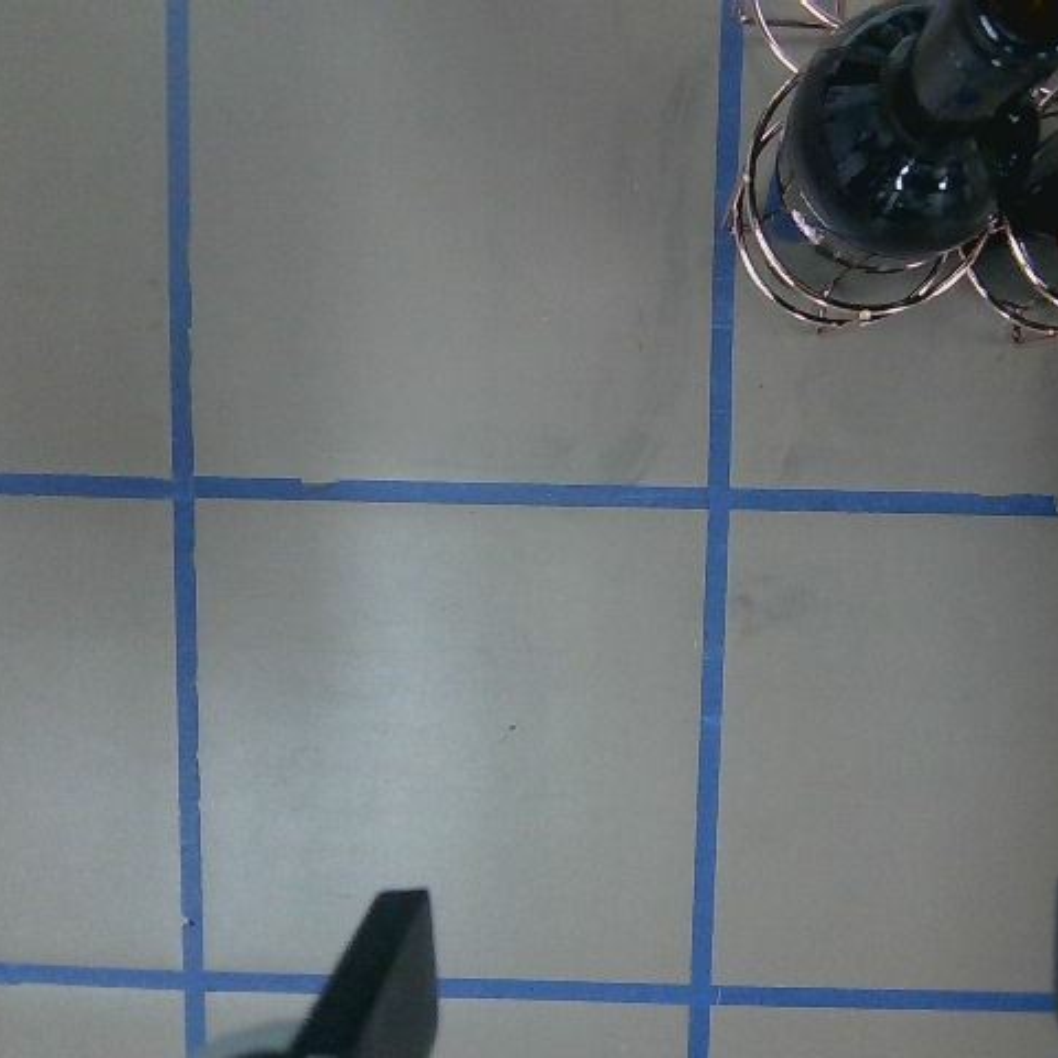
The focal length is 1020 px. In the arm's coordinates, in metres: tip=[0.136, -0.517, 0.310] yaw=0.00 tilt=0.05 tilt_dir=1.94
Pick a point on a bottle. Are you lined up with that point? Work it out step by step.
Bottle: pixel (909, 126)
Where the gripper would land: (701, 621)
Gap right in the picture: about 0.055 m
Gap up in the picture: about 0.160 m
Picture right, in the arm's axes = (cos(yaw), sin(yaw)) = (cos(0.00), sin(0.00)) = (1.000, 0.000)
Picture up, in the arm's axes = (-sin(yaw), cos(yaw)) = (0.000, 1.000)
Move = gap right * picture right + gap up * picture up = 0.055 * (1.000, 0.000) + 0.160 * (0.000, 1.000) = (0.055, 0.160) m
Target = tip + move = (0.136, -0.517) + (0.055, 0.160) = (0.191, -0.357) m
Length of the move = sqrt(0.055^2 + 0.160^2) = 0.169 m
Lined up (within 0.02 m)? 0.169 >= 0.02, so no
